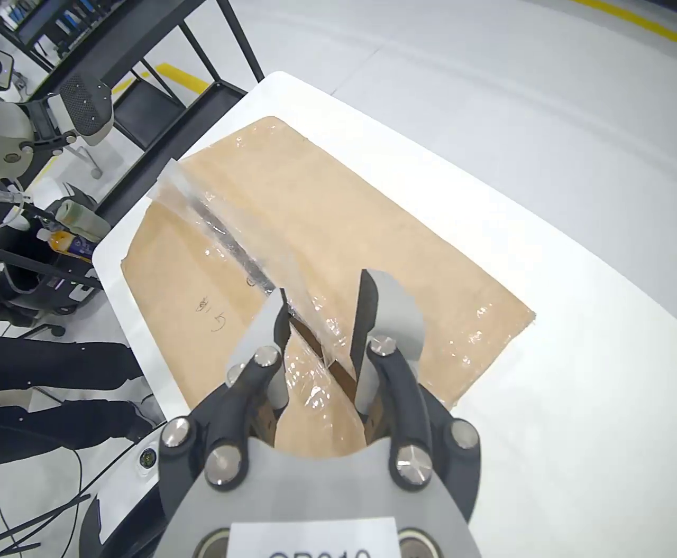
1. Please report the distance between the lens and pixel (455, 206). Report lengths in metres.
The estimated depth of pixel (455, 206) from the camera is 0.372 m.
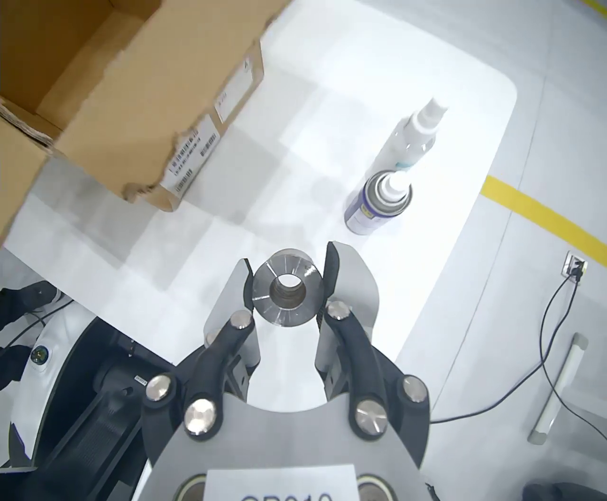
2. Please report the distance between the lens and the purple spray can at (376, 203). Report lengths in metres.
The estimated depth of the purple spray can at (376, 203) from the camera is 0.205 m.
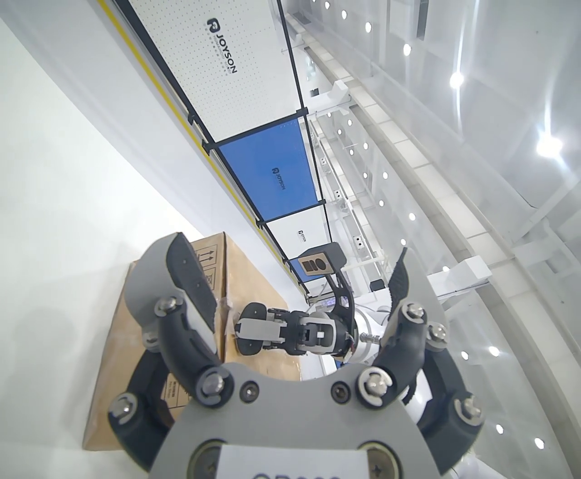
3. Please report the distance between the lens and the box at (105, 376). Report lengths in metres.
The estimated depth of the box at (105, 376) from the camera is 0.235 m.
